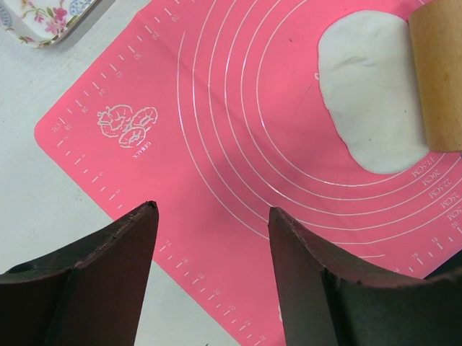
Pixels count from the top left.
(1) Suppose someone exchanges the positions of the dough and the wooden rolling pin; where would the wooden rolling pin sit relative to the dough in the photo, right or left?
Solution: left
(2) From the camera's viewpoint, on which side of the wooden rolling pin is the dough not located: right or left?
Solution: right
